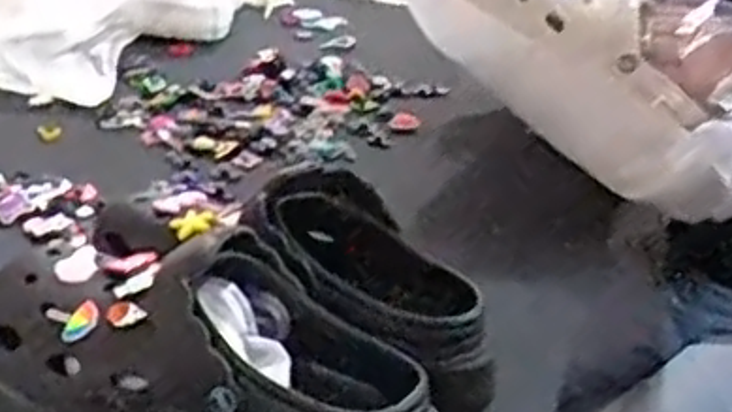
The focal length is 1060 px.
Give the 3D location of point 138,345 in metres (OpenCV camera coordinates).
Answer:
(-0.111, 0.068, 0.511)

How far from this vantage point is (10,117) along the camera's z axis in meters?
0.969

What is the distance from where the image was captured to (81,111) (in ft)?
3.260

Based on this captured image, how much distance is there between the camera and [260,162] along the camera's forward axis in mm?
926

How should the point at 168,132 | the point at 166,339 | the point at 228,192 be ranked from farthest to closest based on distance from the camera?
the point at 168,132 > the point at 228,192 > the point at 166,339

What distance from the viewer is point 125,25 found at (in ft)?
3.920

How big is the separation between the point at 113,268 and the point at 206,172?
0.351 meters

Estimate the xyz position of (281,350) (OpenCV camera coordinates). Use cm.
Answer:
(-4.3, 7.3, 52.9)

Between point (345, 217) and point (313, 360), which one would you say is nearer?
point (313, 360)

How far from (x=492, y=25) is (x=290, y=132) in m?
0.220

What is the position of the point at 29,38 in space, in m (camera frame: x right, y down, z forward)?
(-0.349, -0.173, 1.103)

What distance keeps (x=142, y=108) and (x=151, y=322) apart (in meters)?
0.530

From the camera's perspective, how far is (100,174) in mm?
882

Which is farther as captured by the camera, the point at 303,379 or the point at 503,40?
the point at 503,40

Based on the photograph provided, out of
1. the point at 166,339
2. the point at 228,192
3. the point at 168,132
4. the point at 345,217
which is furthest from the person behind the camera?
the point at 168,132

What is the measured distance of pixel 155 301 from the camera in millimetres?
511

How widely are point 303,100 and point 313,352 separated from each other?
0.562 m

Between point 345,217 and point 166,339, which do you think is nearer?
point 166,339

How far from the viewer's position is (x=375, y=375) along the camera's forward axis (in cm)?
53.8

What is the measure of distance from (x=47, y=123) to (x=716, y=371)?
671 millimetres

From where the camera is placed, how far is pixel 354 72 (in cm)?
114.9

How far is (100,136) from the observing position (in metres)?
0.956

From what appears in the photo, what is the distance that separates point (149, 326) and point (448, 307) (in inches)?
7.85
